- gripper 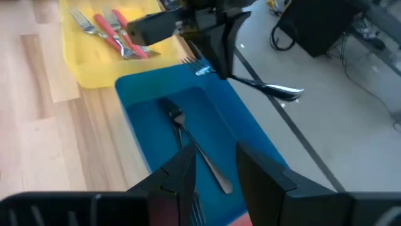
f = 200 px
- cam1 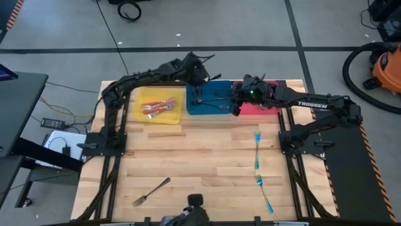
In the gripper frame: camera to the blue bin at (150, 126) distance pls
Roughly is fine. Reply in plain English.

The blue bin at (150, 126) sits about 353 millimeters away.

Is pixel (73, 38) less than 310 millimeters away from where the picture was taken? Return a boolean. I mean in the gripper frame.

False

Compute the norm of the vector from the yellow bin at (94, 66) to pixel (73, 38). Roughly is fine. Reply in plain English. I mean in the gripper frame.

155 millimeters

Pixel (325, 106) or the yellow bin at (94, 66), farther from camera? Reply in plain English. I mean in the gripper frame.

Pixel (325, 106) lies farther out.

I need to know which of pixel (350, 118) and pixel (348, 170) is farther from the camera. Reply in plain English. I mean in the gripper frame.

I think pixel (350, 118).

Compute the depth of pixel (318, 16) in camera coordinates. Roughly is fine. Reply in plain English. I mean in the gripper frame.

Looks like 1947 millimeters.

